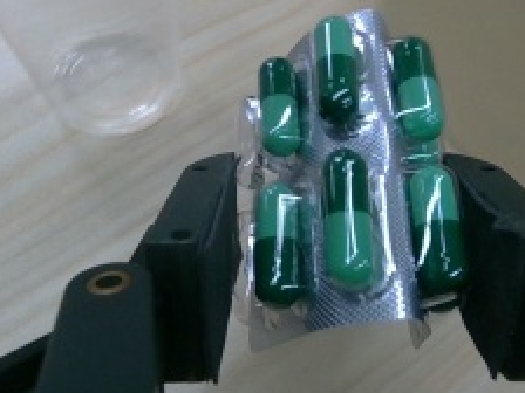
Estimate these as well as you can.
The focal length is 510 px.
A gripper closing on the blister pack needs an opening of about 39 millimetres.
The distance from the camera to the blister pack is 78 millimetres.
